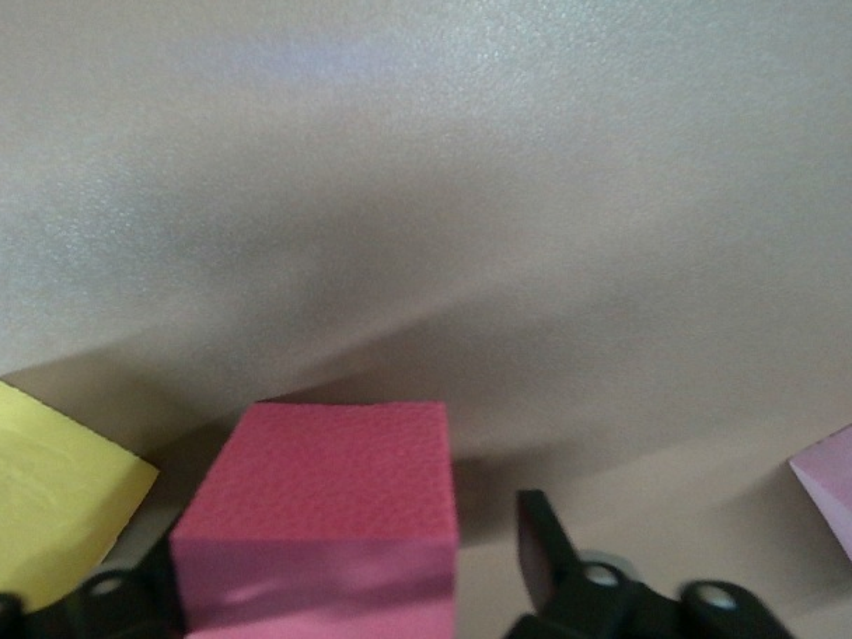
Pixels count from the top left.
Which way in the image would the red block at (x=314, y=533) need to slide to cover the yellow block at (x=46, y=491), right or left?
Answer: left
If this shot were displayed unmirrored, unlike a selfie preview, is the yellow block at (x=46, y=491) on the right or left of the red block at (x=314, y=533)?
Answer: left
